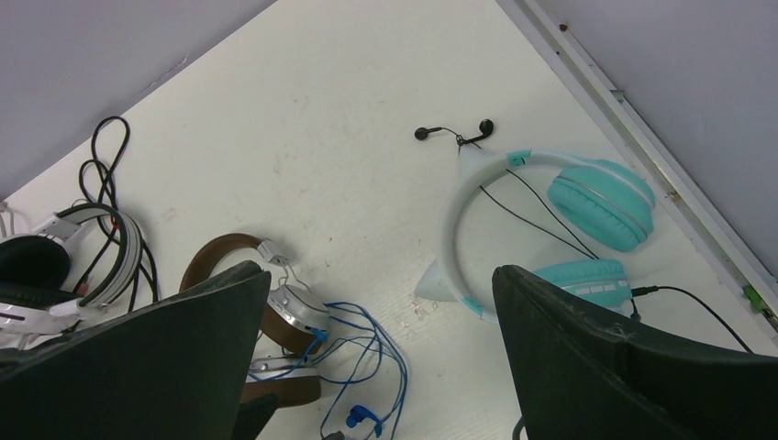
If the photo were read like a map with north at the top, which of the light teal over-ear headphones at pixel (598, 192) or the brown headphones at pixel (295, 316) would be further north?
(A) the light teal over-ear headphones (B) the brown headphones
(A)
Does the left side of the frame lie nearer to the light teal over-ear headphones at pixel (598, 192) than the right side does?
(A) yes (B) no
(B)
